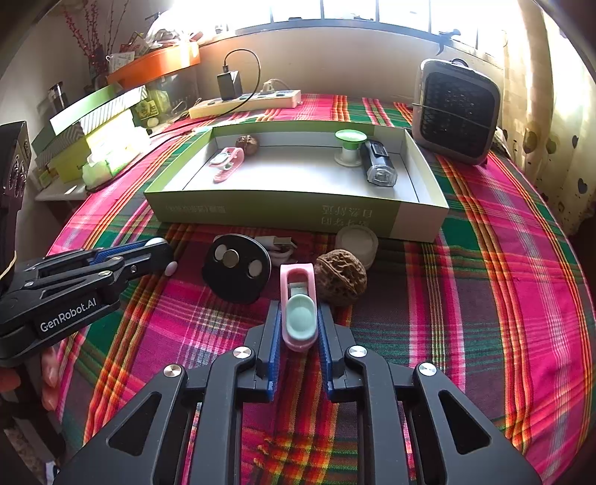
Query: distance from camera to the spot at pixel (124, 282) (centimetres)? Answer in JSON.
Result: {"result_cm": 10.0}
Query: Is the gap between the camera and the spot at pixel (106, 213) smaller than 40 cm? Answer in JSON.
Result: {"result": true}
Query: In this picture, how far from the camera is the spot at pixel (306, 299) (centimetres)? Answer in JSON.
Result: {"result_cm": 10.8}
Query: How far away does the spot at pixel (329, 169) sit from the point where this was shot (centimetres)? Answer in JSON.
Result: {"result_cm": 22.2}
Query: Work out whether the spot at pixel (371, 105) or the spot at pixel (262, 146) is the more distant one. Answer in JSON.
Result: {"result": "spot at pixel (371, 105)"}
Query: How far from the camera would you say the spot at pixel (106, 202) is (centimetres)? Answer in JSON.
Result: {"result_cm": 23.9}
